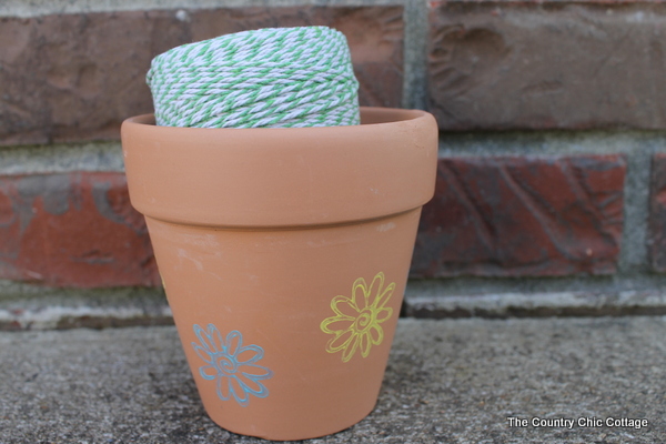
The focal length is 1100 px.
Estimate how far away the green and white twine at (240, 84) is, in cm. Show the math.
Edge pixels: (146, 80), (355, 76)
True size ≈ 7.0 cm
Size in the image = √((355 - 146)² + (80 - 76)²) = 209 px
Distance = focal length · true size / size in the image = 1100 · 7.0 / 209 = 36.8 cm
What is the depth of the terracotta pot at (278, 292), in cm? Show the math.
Edge pixels: (278, 127), (278, 439)
True size ≈ 10.3 cm
Size in the image = 439 - 127 = 312 px
Distance = focal length · true size / size in the image = 1100 · 10.3 / 312 = 36.3 cm
